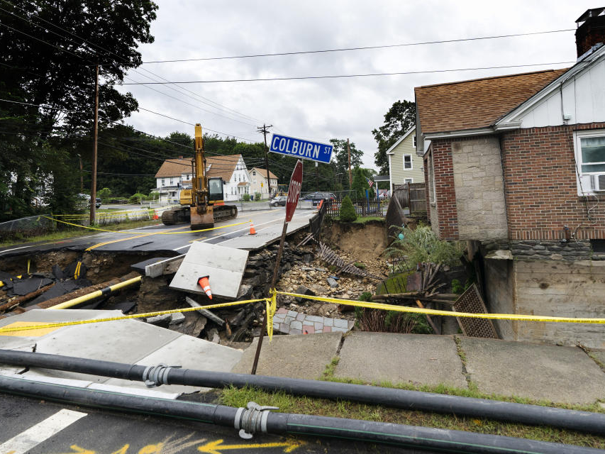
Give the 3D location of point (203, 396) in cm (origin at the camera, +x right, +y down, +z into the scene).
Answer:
(-101, 176, 340)

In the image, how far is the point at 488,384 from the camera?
363 centimetres

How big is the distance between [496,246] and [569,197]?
1784 mm

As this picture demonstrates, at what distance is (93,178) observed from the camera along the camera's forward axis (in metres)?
21.7

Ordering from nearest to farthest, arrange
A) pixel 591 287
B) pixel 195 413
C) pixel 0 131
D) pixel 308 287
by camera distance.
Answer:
1. pixel 195 413
2. pixel 591 287
3. pixel 308 287
4. pixel 0 131

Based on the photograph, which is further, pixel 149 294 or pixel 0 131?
pixel 0 131

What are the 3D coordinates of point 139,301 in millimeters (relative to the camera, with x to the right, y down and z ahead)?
(-4622, 2109, 9370)

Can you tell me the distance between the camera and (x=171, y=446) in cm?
271

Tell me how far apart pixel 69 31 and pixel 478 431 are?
29.8 metres

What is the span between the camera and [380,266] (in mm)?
16977

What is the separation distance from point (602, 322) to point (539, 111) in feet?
18.9

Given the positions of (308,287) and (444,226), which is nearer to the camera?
(444,226)

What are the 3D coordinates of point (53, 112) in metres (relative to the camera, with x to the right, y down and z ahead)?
(-17.65, -8.12, 23.53)

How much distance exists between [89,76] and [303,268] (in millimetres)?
22513

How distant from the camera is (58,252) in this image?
42.1ft

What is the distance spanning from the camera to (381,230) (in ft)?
64.2

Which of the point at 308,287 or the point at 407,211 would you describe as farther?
the point at 407,211

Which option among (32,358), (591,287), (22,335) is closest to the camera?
(32,358)

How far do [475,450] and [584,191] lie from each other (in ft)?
23.5

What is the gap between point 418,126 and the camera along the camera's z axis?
12659 mm

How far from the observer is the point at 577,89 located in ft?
22.6

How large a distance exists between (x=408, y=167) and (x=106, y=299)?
32.0m

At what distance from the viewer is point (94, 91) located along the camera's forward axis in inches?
912
